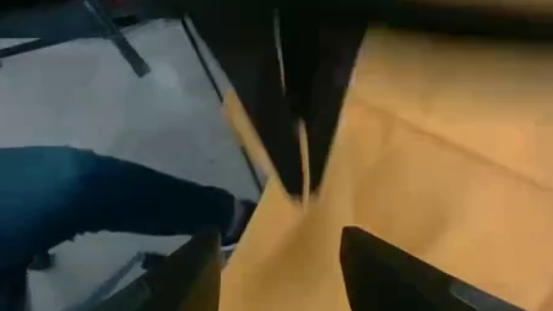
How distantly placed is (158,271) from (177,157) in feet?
3.855

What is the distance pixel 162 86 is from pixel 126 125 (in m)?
0.185

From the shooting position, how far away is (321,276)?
0.239 m

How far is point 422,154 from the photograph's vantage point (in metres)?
0.258

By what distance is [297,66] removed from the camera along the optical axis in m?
0.122

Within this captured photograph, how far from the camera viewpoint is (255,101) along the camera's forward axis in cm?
11.5

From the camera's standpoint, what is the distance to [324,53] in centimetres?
11.4

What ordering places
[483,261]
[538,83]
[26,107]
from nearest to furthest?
[483,261] → [538,83] → [26,107]

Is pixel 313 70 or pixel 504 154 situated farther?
pixel 504 154

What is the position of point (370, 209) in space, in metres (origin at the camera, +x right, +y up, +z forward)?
(0.057, -0.034, 0.248)

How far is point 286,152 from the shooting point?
0.409 ft

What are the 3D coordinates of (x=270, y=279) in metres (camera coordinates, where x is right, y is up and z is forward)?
(-0.004, -0.078, 0.246)

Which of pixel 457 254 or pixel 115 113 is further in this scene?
pixel 115 113

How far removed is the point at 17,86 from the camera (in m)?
1.612

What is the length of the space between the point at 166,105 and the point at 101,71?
39.0 centimetres

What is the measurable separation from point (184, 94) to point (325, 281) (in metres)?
1.181

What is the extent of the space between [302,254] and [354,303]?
0.508 ft

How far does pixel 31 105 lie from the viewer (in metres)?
1.526

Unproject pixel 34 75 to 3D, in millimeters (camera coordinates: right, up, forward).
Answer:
(-1025, 342, 1617)

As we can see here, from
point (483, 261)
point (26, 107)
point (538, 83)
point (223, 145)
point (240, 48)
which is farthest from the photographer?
point (26, 107)

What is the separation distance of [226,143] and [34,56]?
1107 mm

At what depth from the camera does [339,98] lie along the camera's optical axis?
121 mm

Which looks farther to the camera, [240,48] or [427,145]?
[427,145]
